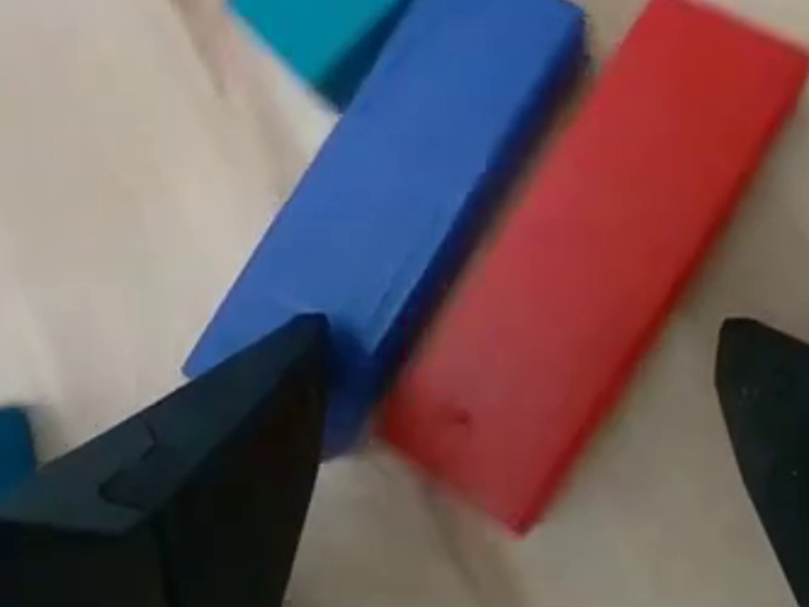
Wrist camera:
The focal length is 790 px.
Question: Quick question, how long is the red bar @ (x=535, y=343), in mm? Answer in JSON.
Answer: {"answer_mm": 70}

